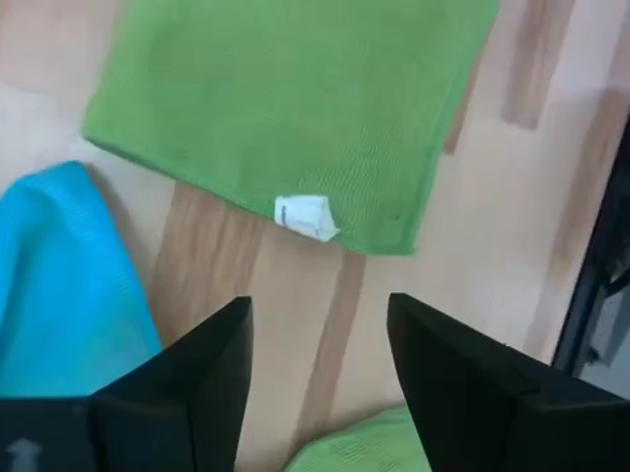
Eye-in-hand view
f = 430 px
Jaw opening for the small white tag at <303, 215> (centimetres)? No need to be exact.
2 centimetres
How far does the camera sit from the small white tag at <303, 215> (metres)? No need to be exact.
0.18 metres
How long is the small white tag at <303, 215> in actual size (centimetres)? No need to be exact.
3 centimetres
